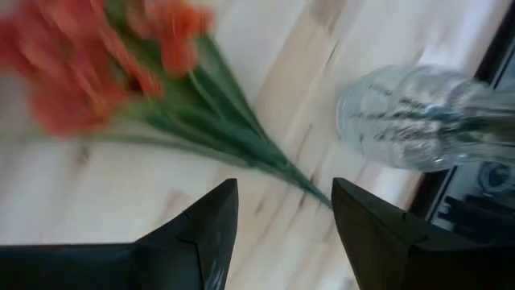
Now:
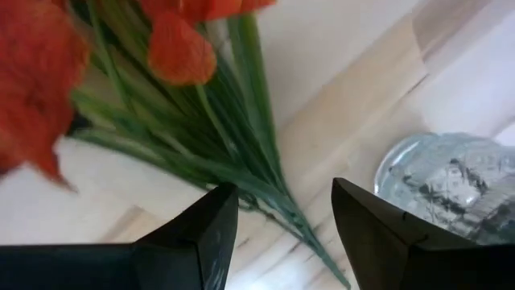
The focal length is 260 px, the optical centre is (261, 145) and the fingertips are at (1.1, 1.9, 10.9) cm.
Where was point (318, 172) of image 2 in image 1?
[293, 130]
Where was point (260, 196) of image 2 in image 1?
[258, 158]
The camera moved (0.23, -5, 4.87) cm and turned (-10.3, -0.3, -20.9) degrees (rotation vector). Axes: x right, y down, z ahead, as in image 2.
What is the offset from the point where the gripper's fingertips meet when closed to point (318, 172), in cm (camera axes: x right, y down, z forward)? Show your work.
Same point in image 1: (293, 130)
Lens distortion: small
Corrected for the turn = (293, 130) rotated by (10.3, 0.3, 20.9) degrees = (307, 96)
Parallax in y = 96 - 172 = -76 px
Pixels from centre = 96 - 145 = -49 px
Depth = (focal length × move down - pixels from centre × move ahead) / parallax = (260 × (-5) - (-49) × 4.87) / (-76) = (-1300 - (-238.63)) / (-76) = -1061.37 / (-76) = 14.0 cm
Right of the camera = (x - centre x) × depth / focal length = (318 - 261) × 14.0 / 260 = 3.1 cm
Down from the camera = (y - centre y) × depth / focal length = (172 - 145) × 14.0 / 260 = 1.5 cm
Offset = (right, down, depth) - fingertips = (3.1, 1.5, 14.0) - (1.1, 1.9, 10.9) = (2.0, -0.4, 3.1) cm
Between the fingers? no
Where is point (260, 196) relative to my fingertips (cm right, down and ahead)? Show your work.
Same point in image 1: (258, 158)
Lens distortion: small
Corrected for the turn = (258, 158) rotated by (10.3, 0.3, 20.9) degrees = (263, 110)
Parallax in y = 110 - 196 = -86 px
Pixels from centre = 110 - 145 = -35 px
Depth = (focal length × move down - pixels from centre × move ahead) / parallax = (260 × (-5) - (-35) × 4.87) / (-86) = (-1300 - (-170.45)) / (-86) = -1129.55 / (-86) = 13.1 cm
Right of the camera = (x - centre x) × depth / focal length = (260 - 261) × 13.1 / 260 = -0.1 cm
Down from the camera = (y - centre y) × depth / focal length = (196 - 145) × 13.1 / 260 = 2.6 cm
Offset = (right, down, depth) - fingertips = (-0.1, 2.6, 13.1) - (1.1, 1.9, 10.9) = (-1.2, 0.7, 2.2) cm
Between the fingers? no
